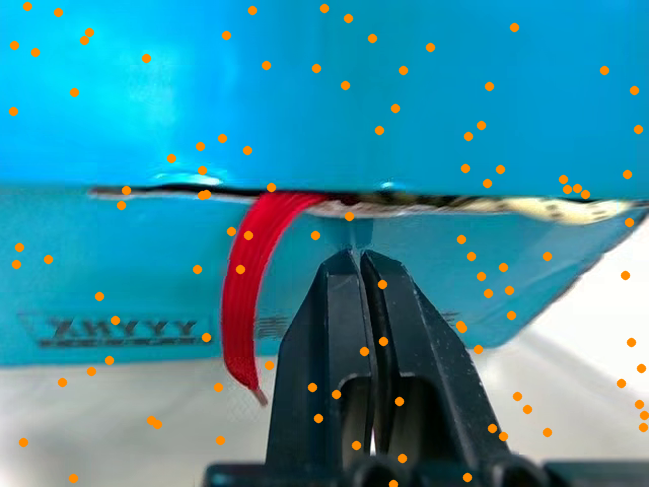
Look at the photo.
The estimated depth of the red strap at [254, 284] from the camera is 0.09 meters.
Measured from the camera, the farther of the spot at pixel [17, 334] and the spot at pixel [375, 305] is the spot at pixel [17, 334].
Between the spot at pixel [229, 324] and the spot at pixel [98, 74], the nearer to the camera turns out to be the spot at pixel [98, 74].
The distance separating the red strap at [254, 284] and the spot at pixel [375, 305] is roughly 0.03 meters.
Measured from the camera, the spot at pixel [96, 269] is 0.09 meters away.
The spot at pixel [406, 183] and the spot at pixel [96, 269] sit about 0.07 meters from each other.
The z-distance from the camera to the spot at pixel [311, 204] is 0.08 meters.
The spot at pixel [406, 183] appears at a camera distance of 0.08 meters.
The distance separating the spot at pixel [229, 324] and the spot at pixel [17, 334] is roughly 0.06 meters.
